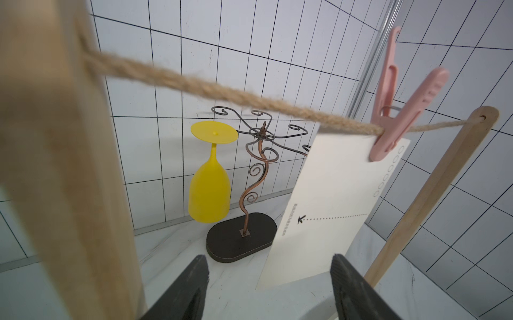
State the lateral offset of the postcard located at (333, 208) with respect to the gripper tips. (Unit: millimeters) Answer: I need to move sideways to line up with the postcard located at (333, 208), and the move is 58 mm right.
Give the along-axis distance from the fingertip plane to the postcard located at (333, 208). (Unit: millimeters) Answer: To be level with the postcard located at (333, 208), the gripper must still advance 57 mm.
